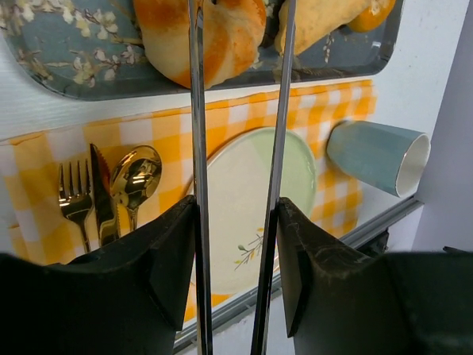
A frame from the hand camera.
On which side of the blue mug do the gripper's jaws appear in the photo, left or right?
Options: left | right
left
Which way across the photo must the bagel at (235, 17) be dragged so that it reaches the blue mug? Answer right or left.
Options: left | right
right
Starting at the blue mug in the picture, would you move down or up to reach the bagel?
Options: down | up
up
compared to the blue mug, is the bagel closer to or farther from the camera?
Options: farther | closer
closer
